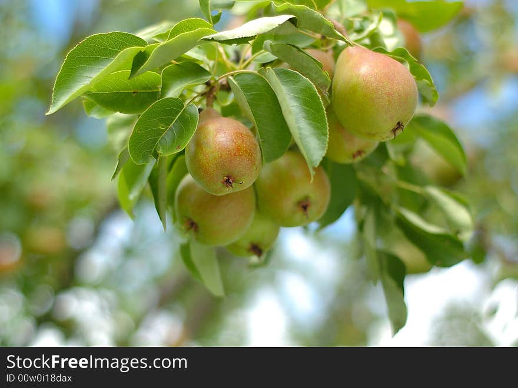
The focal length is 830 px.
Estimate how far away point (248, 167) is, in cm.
51.0
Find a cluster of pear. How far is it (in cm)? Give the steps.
Location: (286, 181)
Edges: (183, 230), (409, 73)
Span in the image = √((409 - 183)² + (230 - 73)²) = 275 px
Physical span ≈ 18.1 cm
Distance = focal length × physical span / span in the image = 830 × 18.1 / 275 = 54.6 cm
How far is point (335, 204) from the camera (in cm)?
64.5
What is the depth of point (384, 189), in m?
0.655
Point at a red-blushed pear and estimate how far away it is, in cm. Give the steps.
Location: (372, 94)
Edges: (345, 48), (396, 135)
Span in the image = √((396 - 345)² + (135 - 48)²) = 101 px
Physical span ≈ 6.4 cm
Distance = focal length × physical span / span in the image = 830 × 6.4 / 101 = 52.6 cm
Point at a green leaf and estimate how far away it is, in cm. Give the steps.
Location: (301, 112)
Edges: (281, 69), (321, 159)
Span in the image = √((321 - 281)² + (159 - 69)²) = 98 px
Physical span ≈ 6.0 cm
Distance = focal length × physical span / span in the image = 830 × 6.0 / 98 = 50.8 cm
